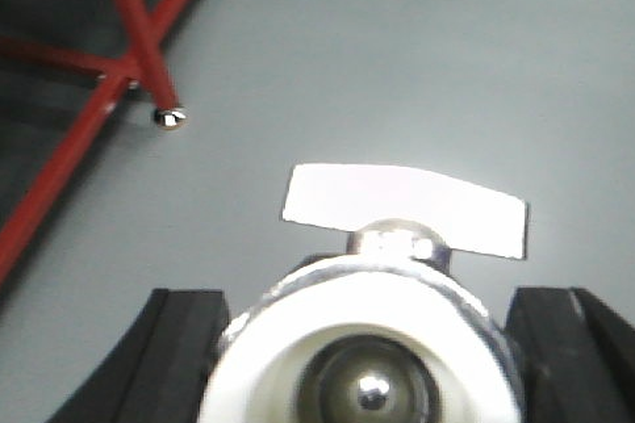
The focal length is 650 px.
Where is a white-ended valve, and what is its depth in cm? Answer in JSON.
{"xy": [366, 380], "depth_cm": 10.5}
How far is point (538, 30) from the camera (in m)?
1.646
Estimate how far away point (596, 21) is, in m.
1.668
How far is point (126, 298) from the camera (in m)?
1.290
